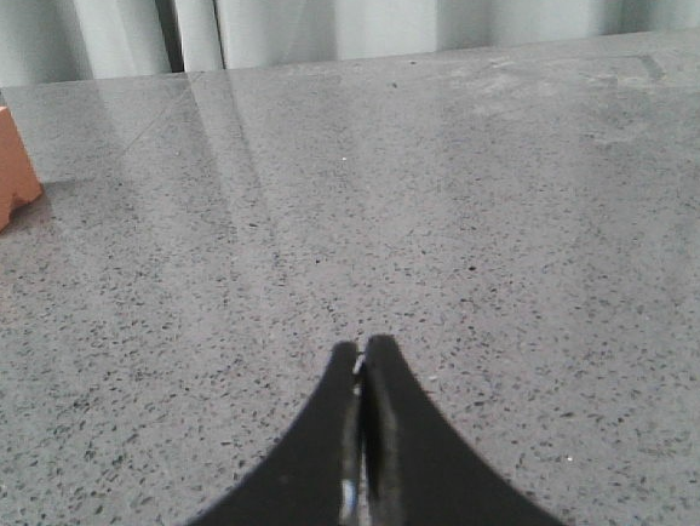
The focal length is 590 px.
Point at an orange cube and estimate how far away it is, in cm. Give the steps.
Location: (4, 173)
Edge pixels: (10, 112), (10, 221)
Span in the image = 221 − 112 = 109 px
Real span ≈ 6.6 cm
Distance = focal length × real span ÷ span in the image = 590 × 6.6 ÷ 109 = 35.7 cm
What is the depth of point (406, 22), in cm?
62.6
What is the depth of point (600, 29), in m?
0.63
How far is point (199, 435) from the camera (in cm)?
20.3
